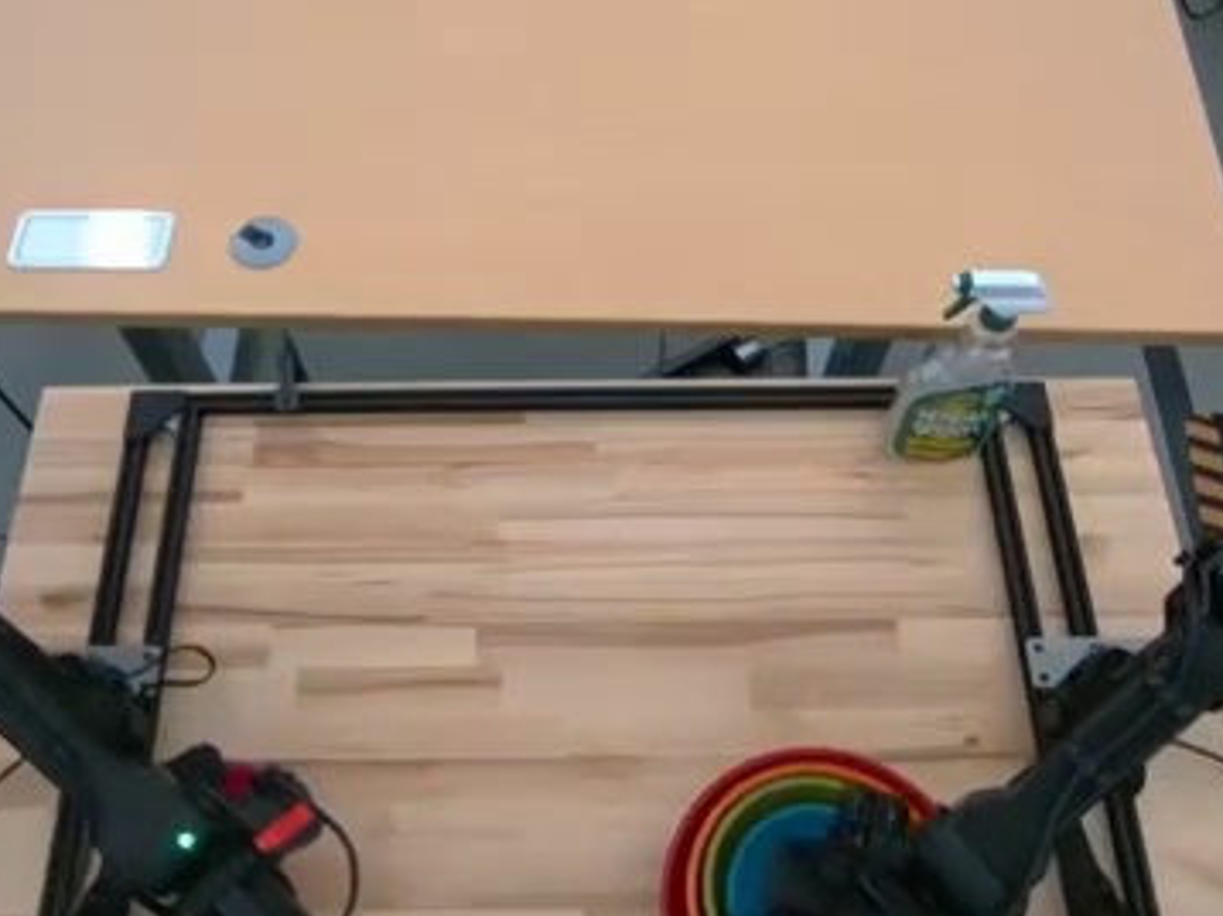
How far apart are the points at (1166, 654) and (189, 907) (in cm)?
64.1
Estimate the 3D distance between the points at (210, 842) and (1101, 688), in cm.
69.8
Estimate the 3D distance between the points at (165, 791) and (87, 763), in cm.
5.1
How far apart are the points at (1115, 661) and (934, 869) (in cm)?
35.1
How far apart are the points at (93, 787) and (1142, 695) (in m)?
0.642
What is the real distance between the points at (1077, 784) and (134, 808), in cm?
58.1
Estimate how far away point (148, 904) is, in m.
0.712
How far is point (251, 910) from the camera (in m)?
0.748
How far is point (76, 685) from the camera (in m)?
0.882
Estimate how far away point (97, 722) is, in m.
0.911
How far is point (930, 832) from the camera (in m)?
0.652
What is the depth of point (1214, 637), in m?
0.629
